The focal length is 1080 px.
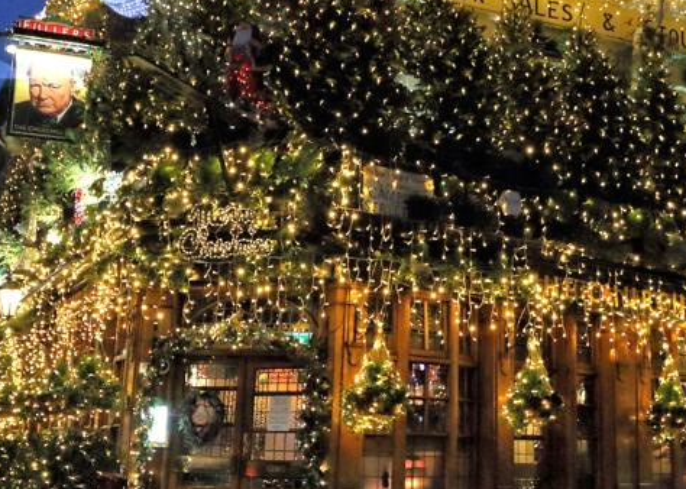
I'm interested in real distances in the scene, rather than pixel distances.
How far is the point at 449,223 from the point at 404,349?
137 centimetres

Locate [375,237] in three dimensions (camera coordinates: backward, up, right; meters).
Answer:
(-10.64, 0.07, 0.32)

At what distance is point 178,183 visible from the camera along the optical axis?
11186mm

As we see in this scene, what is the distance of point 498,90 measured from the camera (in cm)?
1211

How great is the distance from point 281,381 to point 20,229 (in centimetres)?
977

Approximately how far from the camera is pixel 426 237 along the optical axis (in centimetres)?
1089

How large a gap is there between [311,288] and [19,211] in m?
10.0

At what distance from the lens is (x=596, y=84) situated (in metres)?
12.8

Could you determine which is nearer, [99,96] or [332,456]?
[332,456]

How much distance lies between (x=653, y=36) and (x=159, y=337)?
837cm

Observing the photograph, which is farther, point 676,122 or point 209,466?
point 676,122

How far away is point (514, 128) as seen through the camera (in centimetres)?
1220

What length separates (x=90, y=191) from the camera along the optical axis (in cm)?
1384

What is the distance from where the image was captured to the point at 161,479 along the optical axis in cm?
1136

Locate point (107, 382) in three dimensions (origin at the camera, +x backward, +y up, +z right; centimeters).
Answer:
(-1200, -149, -254)

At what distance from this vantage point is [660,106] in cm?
1333

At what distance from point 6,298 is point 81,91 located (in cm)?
492

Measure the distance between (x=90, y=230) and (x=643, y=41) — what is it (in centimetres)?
813

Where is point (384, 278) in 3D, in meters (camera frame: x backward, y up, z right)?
(-10.62, -0.33, 0.41)

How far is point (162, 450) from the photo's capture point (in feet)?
37.5

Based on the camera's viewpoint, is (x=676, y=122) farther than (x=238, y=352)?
Yes
